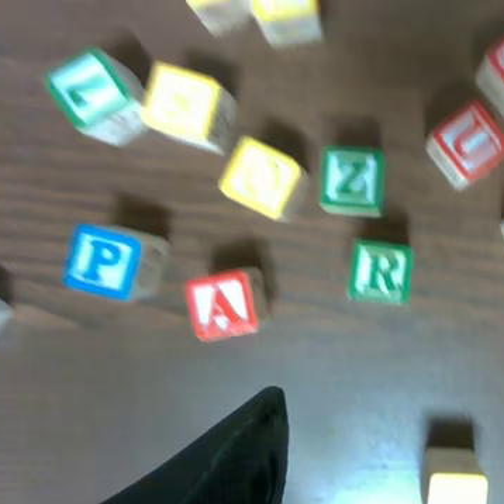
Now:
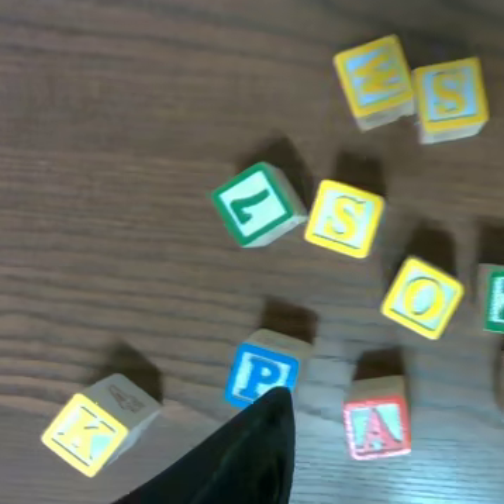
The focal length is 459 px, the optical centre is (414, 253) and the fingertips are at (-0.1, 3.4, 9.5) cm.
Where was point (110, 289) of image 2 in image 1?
out of view
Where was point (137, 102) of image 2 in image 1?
out of view
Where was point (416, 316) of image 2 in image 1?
[256, 195]
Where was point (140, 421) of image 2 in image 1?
out of view
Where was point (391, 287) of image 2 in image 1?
[229, 166]
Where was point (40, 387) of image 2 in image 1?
out of view
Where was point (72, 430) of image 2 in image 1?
out of view
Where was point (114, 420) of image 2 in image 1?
out of view
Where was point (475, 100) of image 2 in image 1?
out of view
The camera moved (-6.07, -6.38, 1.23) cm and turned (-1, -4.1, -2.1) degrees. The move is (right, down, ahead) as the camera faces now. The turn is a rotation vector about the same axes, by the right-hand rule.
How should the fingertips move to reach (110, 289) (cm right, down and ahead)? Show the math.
Match in image 1: out of view, so can't triangulate
Depth: about 23.9 cm
Right of the camera: about -16.0 cm
Down from the camera: about 1.9 cm
From the fingertips = (right, down, depth) - fingertips = (-16.0, 1.9, 23.9) - (-0.1, 3.4, 9.5) = (-15.9, -1.5, 14.4) cm
If I closed now, would that point be between the fingertips? no
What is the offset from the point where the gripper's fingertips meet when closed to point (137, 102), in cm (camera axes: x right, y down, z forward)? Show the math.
Match in image 1: out of view, so can't triangulate
Depth: about 23.5 cm
Right of the camera: about -14.4 cm
Down from the camera: about -7.8 cm
From the fingertips = (right, down, depth) - fingertips = (-14.4, -7.8, 23.5) - (-0.1, 3.4, 9.5) = (-14.3, -11.2, 14.0) cm
If I closed now, would that point be between the fingertips? no
